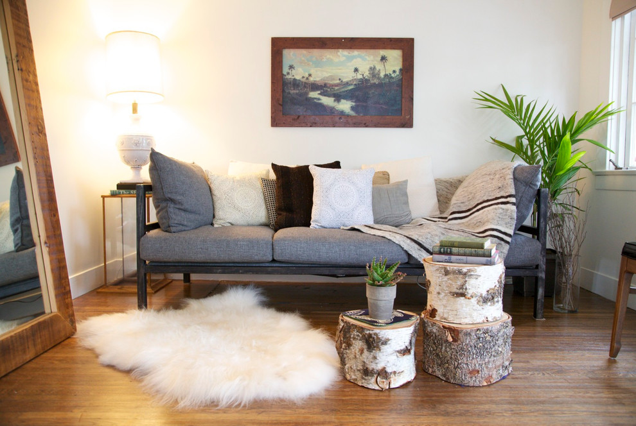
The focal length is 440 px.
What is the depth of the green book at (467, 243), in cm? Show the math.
Edges: (439, 241), (490, 243)
Physical size ≈ 20.8 cm
Size in the image = √((490 - 439)² + (243 - 241)²) = 51 px
Distance from the camera = focal length · physical size / size in the image = 440 · 20.8 / 51 = 179.5 cm
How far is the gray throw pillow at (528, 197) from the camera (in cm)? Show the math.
Edges: (518, 164), (518, 229)
Physical size ≈ 36.4 cm
Size in the image = 229 - 164 = 65 px
Distance from the camera = focal length · physical size / size in the image = 440 · 36.4 / 65 = 246.4 cm
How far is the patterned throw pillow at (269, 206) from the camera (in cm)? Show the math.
Edges: (267, 178), (273, 229)
Physical size ≈ 34.4 cm
Size in the image = √((273 - 267)² + (229 - 178)²) = 51 px
Distance from the camera = focal length · physical size / size in the image = 440 · 34.4 / 51 = 296.8 cm
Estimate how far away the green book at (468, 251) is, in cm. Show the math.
Edges: (432, 251), (495, 251)
Physical size ≈ 25.1 cm
Size in the image = 495 - 432 = 63 px
Distance from the camera = focal length · physical size / size in the image = 440 · 25.1 / 63 = 175.3 cm
